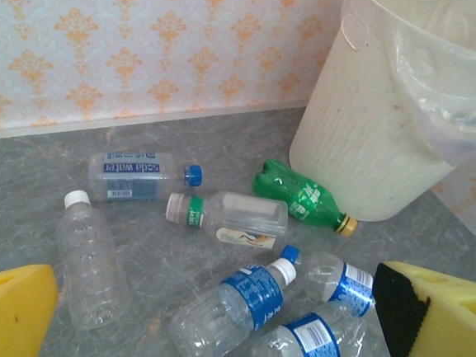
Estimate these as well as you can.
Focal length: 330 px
Estimate from the photo: is the green bottle at pixel (312, 204) more than 0.6 m from the gripper's fingertips in a straight line? -> No.
OK, so which way does the blue label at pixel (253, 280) need to be slid to line up with the gripper, left or right in this view? -> Left.
relative to the white cap at pixel (75, 196), is the blue label left or right in the picture? -> Right.
The gripper stays where it is. In which sideways direction in the picture should the blue-capped bottle at pixel (119, 176) be moved to line up with it? -> Right.
